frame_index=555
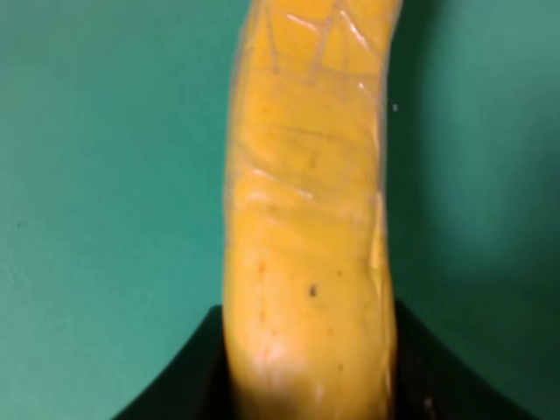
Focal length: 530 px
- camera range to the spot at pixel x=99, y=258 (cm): 19
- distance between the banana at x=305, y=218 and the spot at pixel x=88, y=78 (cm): 12
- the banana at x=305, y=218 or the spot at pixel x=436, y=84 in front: banana at x=305, y=218
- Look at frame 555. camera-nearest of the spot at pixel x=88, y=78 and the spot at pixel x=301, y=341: spot at pixel x=301, y=341
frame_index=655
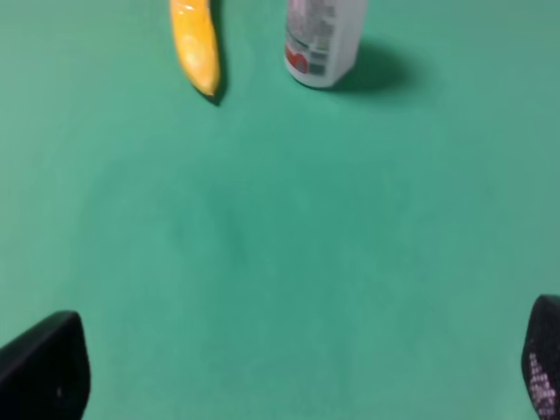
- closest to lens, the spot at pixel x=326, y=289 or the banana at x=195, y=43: spot at pixel x=326, y=289
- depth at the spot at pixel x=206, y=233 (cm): 37
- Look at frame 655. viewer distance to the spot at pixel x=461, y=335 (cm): 35
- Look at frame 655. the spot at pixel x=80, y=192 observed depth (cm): 38
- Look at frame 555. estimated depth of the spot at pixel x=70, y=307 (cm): 19
